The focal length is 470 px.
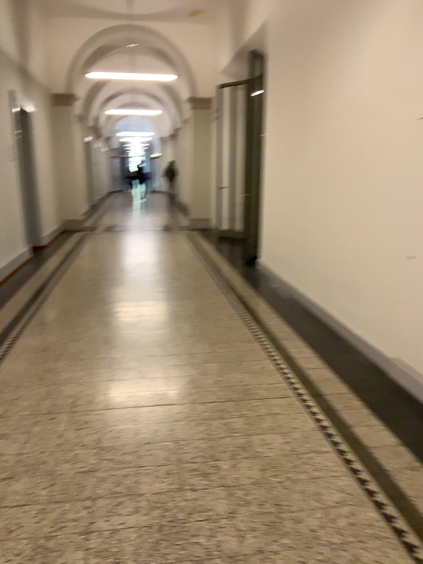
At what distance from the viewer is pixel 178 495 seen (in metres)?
2.10

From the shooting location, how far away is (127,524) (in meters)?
1.93

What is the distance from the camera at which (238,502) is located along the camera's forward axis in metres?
2.07

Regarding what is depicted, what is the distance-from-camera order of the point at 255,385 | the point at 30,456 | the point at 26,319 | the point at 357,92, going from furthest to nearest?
the point at 26,319, the point at 357,92, the point at 255,385, the point at 30,456

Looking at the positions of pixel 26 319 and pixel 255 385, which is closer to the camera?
pixel 255 385

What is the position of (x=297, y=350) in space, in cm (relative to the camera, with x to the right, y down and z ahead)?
(69, 56, 379)

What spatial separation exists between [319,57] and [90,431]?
13.0 feet

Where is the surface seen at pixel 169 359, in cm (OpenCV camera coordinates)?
(-33, 60, 361)

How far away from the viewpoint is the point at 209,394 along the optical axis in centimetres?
305

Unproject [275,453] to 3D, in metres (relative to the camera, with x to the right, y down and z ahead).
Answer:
(0.32, 0.89, 2.41)

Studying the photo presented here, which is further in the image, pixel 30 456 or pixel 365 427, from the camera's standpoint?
pixel 365 427

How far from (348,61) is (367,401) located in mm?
2766

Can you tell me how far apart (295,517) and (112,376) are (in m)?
1.71

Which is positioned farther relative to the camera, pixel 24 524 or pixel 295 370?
pixel 295 370

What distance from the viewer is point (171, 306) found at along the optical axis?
4914 mm

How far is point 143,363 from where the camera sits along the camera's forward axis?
11.5 ft

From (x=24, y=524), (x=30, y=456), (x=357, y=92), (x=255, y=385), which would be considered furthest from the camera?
(x=357, y=92)

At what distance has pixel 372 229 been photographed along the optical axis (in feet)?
11.9

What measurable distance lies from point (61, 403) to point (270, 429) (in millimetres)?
1294

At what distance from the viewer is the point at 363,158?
12.2 ft

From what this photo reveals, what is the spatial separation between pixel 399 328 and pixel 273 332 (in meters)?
1.19

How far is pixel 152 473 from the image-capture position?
2.25 metres

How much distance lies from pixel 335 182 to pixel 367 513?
9.77ft
